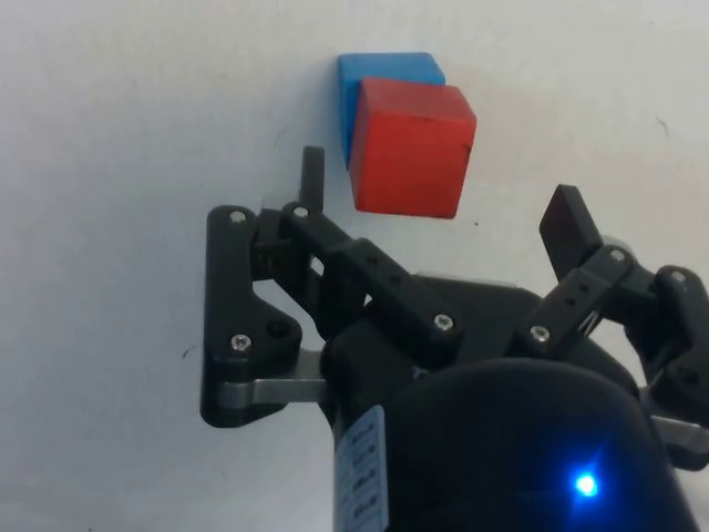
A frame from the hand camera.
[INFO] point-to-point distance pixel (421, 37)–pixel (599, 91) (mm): 111
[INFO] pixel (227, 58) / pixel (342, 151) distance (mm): 80
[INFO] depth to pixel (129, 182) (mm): 402
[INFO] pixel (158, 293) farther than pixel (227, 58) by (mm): 80
